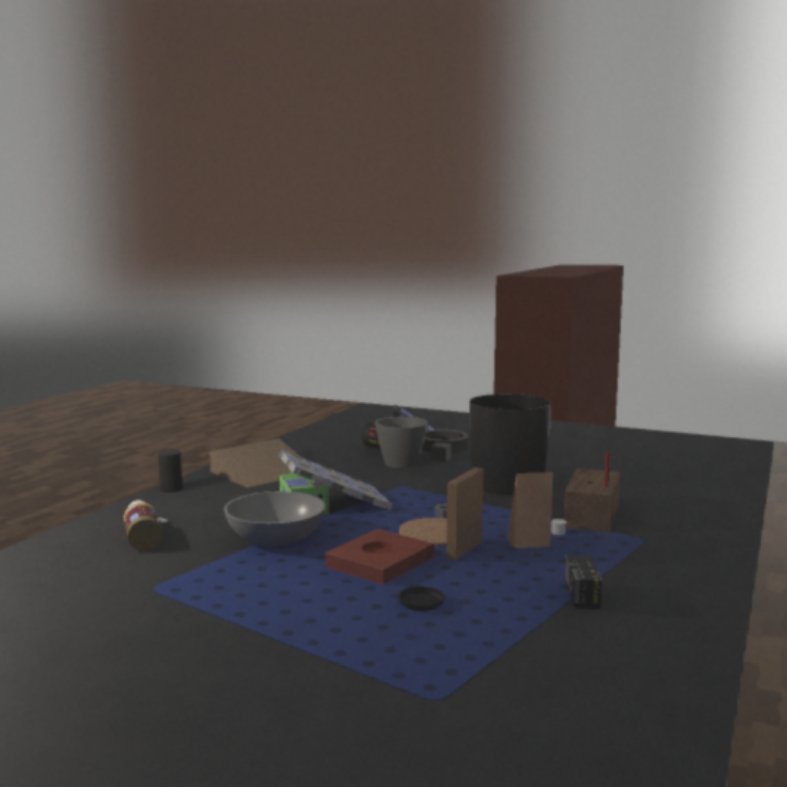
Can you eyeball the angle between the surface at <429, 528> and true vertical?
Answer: 90 degrees
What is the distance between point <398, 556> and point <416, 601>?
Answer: 9.7 centimeters
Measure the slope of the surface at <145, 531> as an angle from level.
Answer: 90 degrees
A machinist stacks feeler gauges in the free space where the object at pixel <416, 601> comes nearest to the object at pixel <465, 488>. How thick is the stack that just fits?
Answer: 11.0 centimeters
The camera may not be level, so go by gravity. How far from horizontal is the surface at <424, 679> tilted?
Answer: 0 degrees
